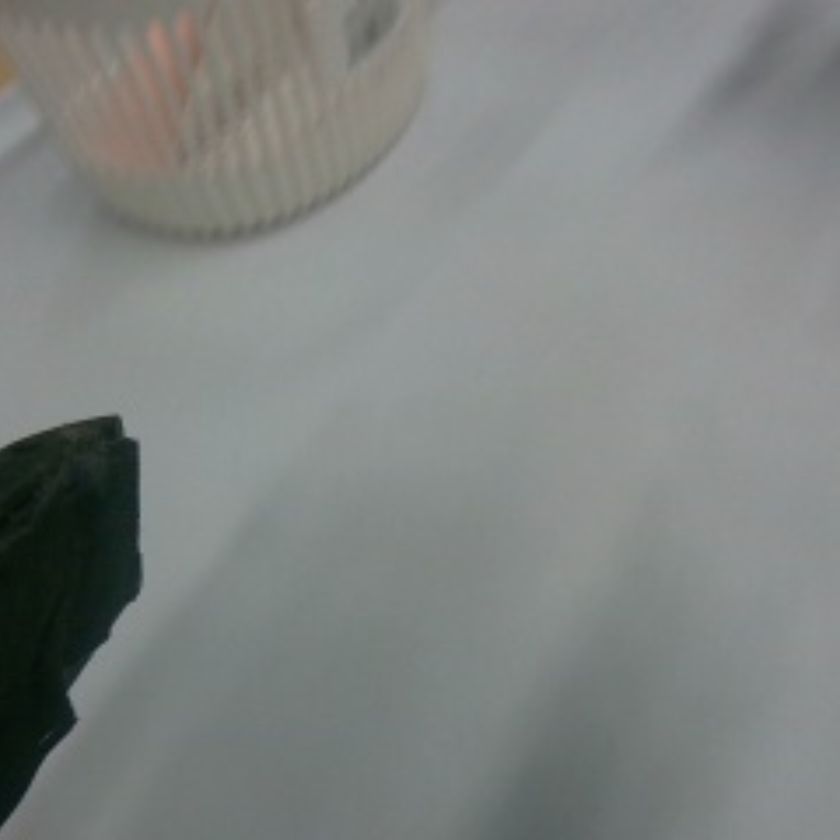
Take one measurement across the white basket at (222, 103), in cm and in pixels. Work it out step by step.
True size ~ 12.7 cm
Edges: (47, 117), (411, 117)
Apparent size = 411 - 47 = 364 px
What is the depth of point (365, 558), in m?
0.20
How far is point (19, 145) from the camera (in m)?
0.33
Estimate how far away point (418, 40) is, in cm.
28.4
